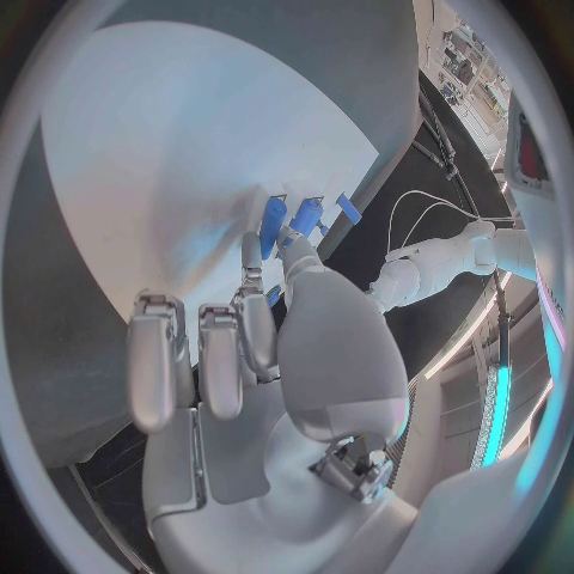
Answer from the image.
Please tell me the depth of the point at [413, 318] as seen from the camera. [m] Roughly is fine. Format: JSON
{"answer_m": 0.81}
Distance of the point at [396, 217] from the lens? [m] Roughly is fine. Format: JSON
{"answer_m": 0.58}
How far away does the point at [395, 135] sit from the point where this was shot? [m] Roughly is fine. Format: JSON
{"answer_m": 0.23}
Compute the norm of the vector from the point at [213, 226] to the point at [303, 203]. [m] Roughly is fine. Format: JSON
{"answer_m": 0.08}
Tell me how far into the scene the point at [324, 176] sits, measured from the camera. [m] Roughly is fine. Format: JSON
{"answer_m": 0.17}
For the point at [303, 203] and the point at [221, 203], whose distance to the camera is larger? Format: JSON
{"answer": "point at [303, 203]"}
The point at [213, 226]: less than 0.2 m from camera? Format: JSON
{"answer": true}
